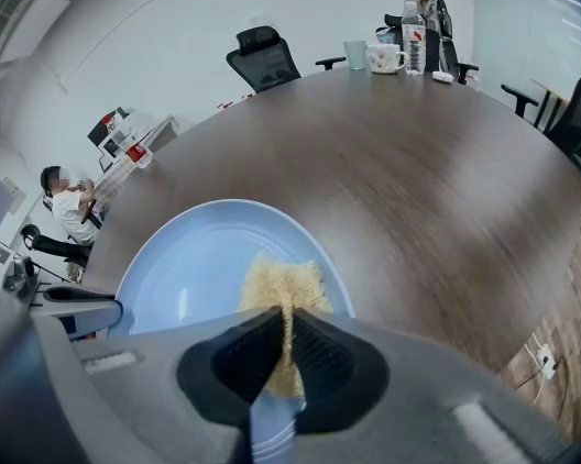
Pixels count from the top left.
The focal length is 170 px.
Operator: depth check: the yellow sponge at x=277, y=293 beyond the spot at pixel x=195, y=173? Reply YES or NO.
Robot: NO
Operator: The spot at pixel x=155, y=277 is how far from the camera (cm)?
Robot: 16 centimeters
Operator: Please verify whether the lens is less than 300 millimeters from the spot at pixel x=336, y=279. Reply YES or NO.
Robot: YES
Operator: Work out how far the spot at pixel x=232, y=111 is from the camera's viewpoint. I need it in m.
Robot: 0.46 meters
